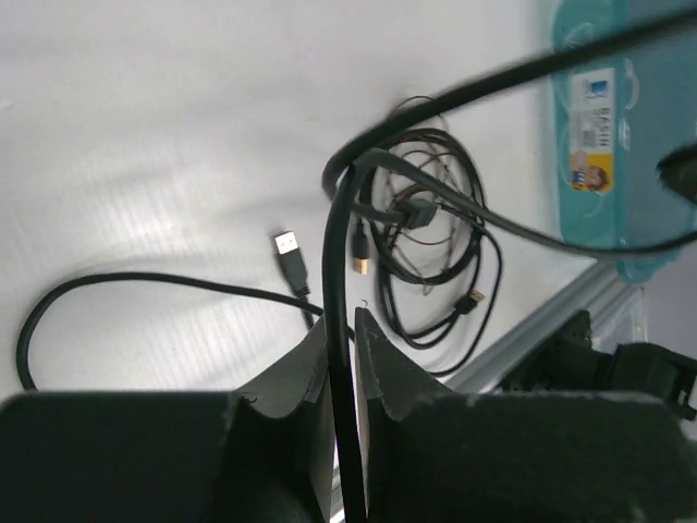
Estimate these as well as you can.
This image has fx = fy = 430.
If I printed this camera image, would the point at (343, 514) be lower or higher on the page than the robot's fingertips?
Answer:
Lower
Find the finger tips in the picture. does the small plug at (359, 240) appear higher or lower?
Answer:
Higher
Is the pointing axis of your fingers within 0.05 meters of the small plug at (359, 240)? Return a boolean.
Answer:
False
